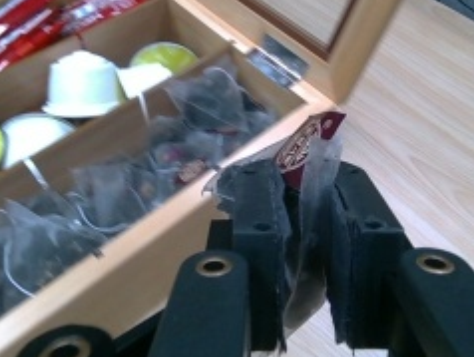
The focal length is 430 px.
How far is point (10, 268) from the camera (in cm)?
19.6
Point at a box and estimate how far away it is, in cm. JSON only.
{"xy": [299, 58], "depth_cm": 25.9}
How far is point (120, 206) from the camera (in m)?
0.23
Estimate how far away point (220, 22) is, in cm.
28.6
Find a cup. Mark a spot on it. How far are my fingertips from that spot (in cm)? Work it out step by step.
Where the fingertips would meet: at (294, 188), depth ≈ 11.2 cm
Cup: at (82, 86), depth ≈ 25.7 cm
Ahead = object depth - fingertip depth = 25.7 - 11.2 = 14.5 cm
Right of the fingertips ≈ -11.4 cm
Down from the fingertips ≈ -5.2 cm
Straight-line distance = √(ahead² + right² + down²) = √(14.5² + (-11.4)² + (-5.2)²) = 19.2 cm
